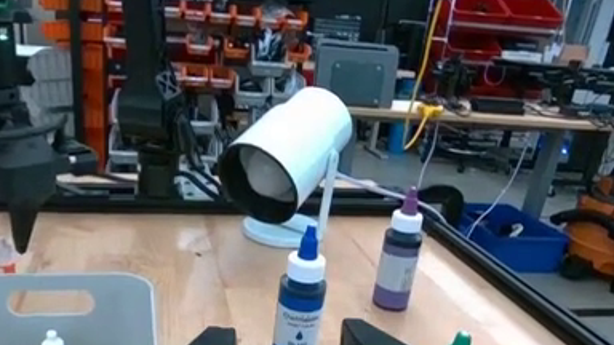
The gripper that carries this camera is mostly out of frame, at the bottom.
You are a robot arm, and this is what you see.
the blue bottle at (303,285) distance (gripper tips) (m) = 0.248
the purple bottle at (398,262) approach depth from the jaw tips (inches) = 13.1
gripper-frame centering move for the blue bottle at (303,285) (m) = right 0.032 and down 0.092
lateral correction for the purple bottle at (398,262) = right
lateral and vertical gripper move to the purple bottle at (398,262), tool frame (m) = right 0.130 and down 0.117
